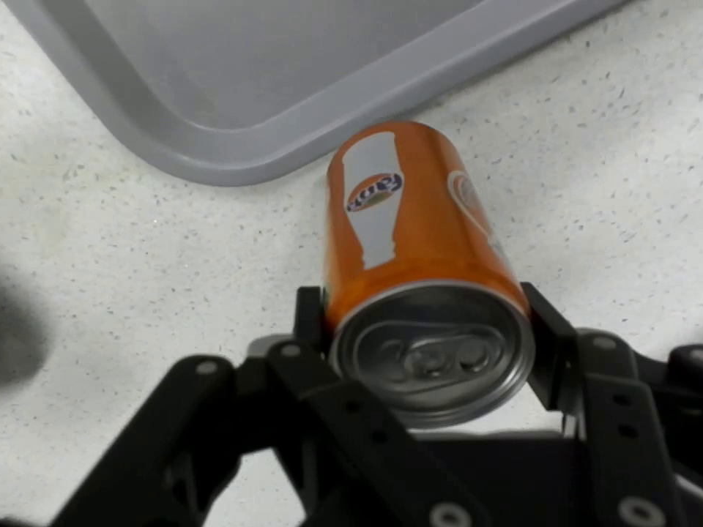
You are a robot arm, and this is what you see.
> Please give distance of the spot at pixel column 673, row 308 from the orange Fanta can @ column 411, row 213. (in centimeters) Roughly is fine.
Roughly 24 cm
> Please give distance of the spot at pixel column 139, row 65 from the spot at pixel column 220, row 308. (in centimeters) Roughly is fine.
Roughly 14 cm
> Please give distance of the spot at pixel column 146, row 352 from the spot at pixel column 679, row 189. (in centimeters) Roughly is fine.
Roughly 30 cm
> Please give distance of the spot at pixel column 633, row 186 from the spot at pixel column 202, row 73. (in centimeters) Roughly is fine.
Roughly 21 cm
